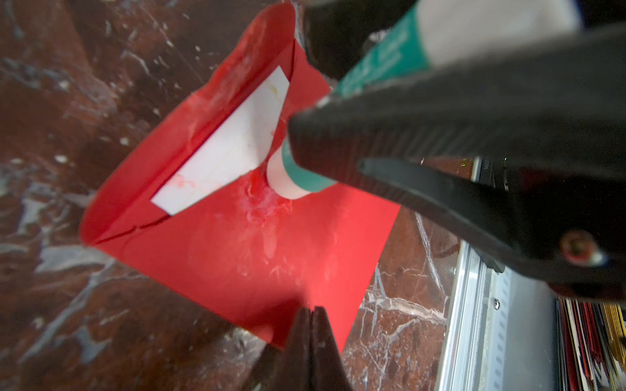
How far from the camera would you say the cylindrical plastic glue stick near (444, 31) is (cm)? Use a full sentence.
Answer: The distance between the lens and the cylindrical plastic glue stick near (444, 31) is 3.3 cm.
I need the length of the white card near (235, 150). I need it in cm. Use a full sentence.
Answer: From one end to the other, the white card near (235, 150) is roughly 6.5 cm.
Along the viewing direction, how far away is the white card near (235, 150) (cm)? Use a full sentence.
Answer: From the viewpoint of this photo, the white card near (235, 150) is 8.4 cm away.
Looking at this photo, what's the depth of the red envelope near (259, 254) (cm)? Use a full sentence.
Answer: In camera coordinates, the red envelope near (259, 254) has a depth of 8.9 cm.
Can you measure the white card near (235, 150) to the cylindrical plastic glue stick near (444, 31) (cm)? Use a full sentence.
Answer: The white card near (235, 150) and the cylindrical plastic glue stick near (444, 31) sit about 7.1 cm from each other.
